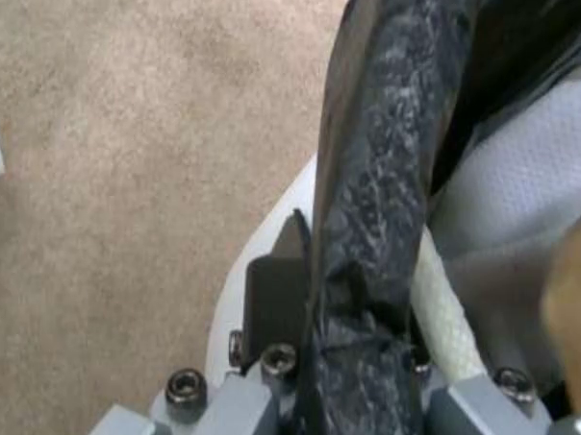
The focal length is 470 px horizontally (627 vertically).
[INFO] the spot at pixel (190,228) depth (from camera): 485 millimetres
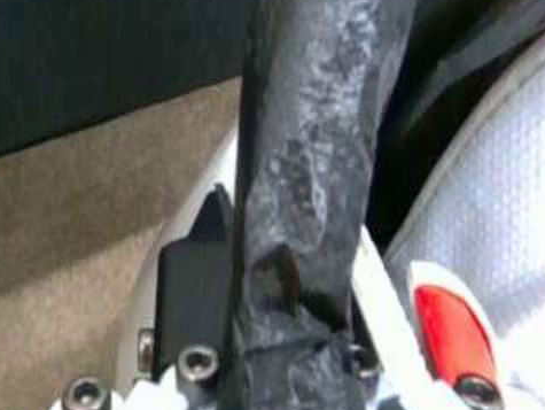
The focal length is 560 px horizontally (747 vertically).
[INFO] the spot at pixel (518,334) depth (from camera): 209 millimetres
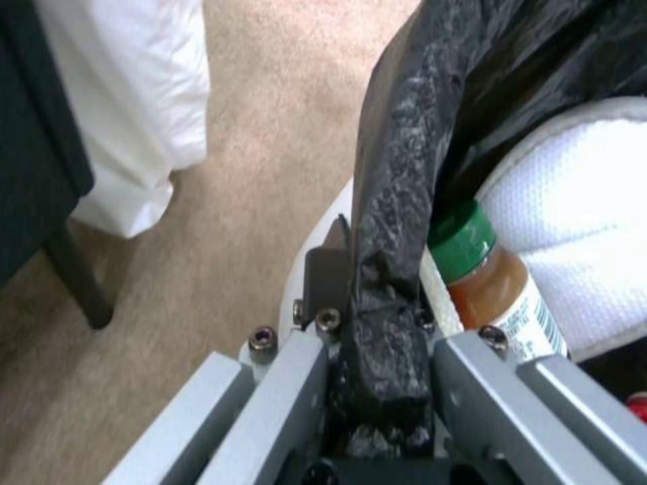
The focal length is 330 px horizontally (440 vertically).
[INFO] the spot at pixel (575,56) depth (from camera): 152 millimetres
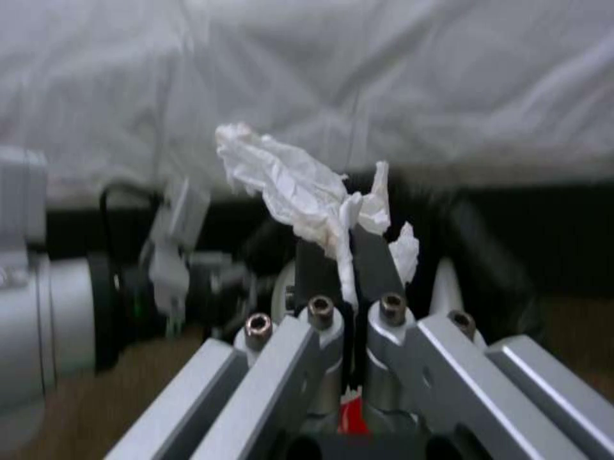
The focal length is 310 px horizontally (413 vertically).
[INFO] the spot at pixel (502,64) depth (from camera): 253 millimetres
